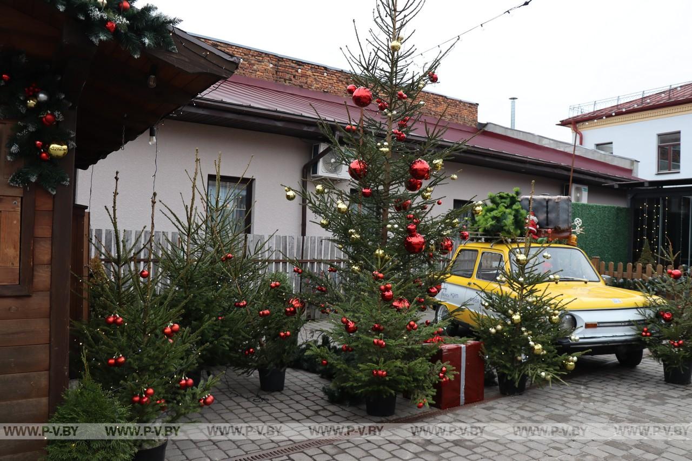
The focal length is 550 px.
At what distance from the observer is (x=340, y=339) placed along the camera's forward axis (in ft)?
17.5

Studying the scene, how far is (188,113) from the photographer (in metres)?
9.66

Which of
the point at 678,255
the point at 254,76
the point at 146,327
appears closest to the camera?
the point at 146,327

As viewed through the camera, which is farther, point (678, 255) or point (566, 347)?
point (678, 255)

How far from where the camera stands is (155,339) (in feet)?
14.7

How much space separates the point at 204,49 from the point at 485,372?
16.2ft

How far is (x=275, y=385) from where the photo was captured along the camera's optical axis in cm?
638

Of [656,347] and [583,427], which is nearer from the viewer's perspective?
[583,427]

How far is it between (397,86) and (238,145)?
523 cm

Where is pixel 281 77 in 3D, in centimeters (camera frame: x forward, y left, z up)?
(1584, 186, 440)

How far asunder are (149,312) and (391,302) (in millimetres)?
2257

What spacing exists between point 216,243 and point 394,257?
2.01 metres

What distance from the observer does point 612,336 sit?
22.9ft

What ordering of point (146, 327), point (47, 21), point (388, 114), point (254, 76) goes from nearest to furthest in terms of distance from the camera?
point (47, 21) < point (146, 327) < point (388, 114) < point (254, 76)

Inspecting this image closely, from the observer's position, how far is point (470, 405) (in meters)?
6.07

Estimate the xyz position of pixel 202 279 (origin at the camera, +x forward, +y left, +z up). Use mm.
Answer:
(5906, 1538, -521)

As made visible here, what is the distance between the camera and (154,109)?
212 inches

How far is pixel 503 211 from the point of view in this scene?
290 inches

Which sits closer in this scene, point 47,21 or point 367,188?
point 47,21

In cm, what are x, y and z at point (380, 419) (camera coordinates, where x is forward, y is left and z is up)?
(552, -35, -189)

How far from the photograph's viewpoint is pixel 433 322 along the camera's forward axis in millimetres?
6535

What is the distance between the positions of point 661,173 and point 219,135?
91.8ft

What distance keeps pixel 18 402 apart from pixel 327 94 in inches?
532
